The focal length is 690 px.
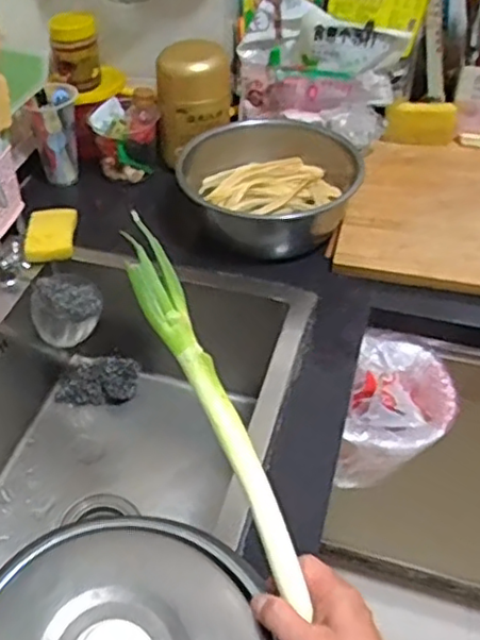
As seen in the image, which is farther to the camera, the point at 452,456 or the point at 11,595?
the point at 452,456

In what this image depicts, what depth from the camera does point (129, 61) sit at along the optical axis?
115.0cm

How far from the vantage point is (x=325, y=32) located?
0.98m

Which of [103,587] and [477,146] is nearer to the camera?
[103,587]

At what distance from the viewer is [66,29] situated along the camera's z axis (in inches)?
38.86

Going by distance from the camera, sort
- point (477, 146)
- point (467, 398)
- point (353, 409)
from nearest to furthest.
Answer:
point (353, 409) → point (477, 146) → point (467, 398)

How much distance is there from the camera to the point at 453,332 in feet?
2.88

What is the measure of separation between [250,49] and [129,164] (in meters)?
0.26

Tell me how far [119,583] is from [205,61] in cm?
74.8

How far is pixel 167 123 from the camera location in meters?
1.01

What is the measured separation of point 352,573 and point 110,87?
3.251 feet

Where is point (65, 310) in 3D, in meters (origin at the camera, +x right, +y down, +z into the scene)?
(-0.219, -0.011, 0.843)

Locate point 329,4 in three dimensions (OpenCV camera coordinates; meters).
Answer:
(0.127, -0.457, 0.994)

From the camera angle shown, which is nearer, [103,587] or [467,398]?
[103,587]

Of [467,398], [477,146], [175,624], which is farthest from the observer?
[467,398]

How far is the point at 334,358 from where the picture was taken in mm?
828

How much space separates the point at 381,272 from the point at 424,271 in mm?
49

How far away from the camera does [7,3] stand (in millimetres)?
947

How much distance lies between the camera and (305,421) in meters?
0.77

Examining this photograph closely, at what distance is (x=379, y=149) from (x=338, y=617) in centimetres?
76.5

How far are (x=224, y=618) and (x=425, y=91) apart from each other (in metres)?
0.85

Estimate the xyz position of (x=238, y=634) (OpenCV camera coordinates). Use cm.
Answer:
(-0.3, 21.4, 49.3)

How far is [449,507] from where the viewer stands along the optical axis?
147.9 centimetres
